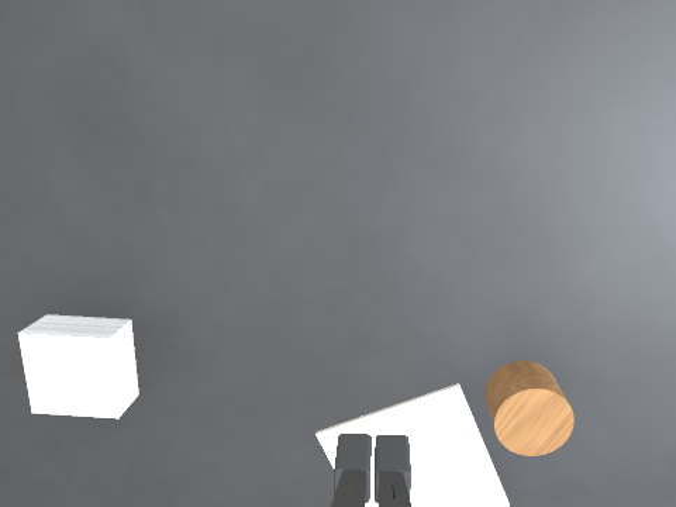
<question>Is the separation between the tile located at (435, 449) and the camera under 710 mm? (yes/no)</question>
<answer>yes</answer>
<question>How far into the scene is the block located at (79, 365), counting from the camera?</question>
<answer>275 mm</answer>
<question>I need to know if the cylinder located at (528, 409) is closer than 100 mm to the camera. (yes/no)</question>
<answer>no</answer>
